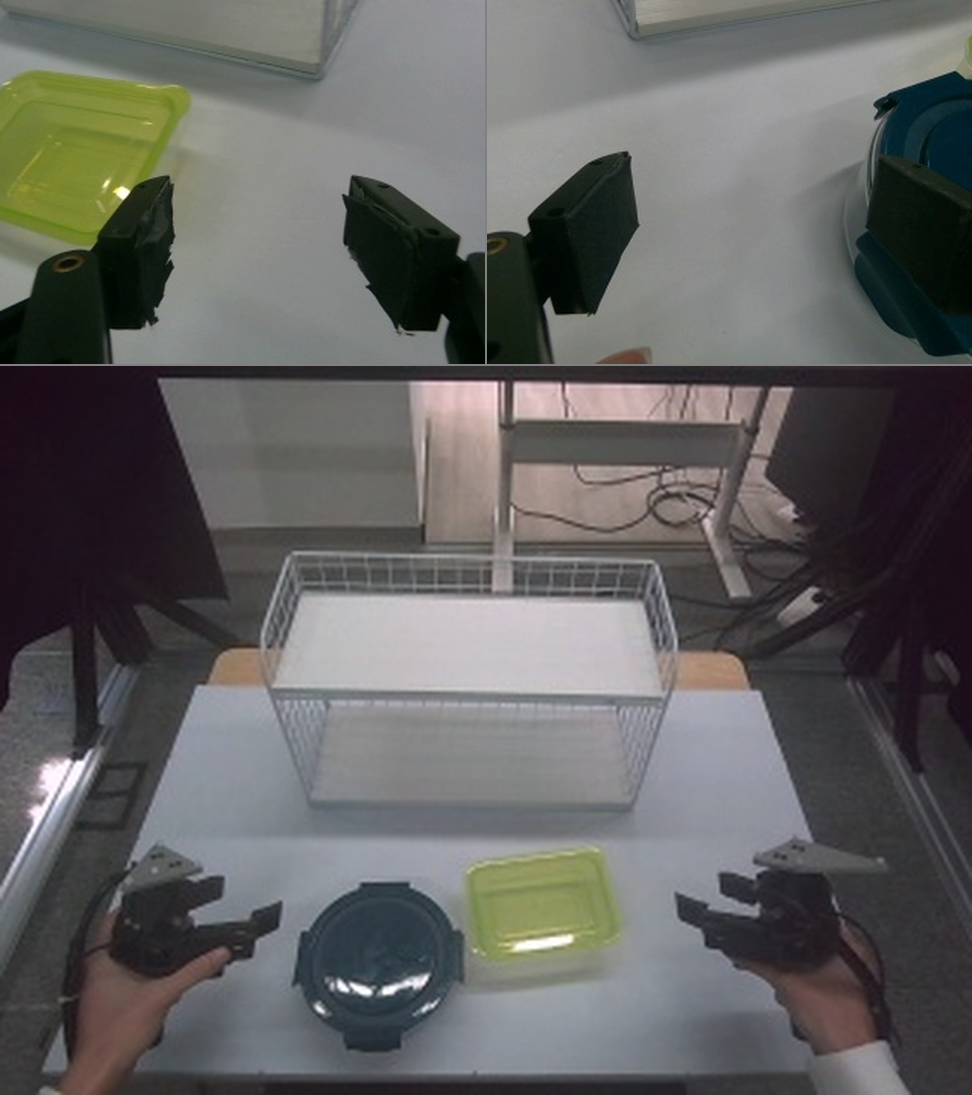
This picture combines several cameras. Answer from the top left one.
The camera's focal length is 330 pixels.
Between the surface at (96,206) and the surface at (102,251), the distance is 7 inches.
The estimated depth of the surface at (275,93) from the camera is 10 inches.
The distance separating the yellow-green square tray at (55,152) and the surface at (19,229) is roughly 3 inches.
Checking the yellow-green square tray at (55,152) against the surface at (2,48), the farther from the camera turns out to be the surface at (2,48).
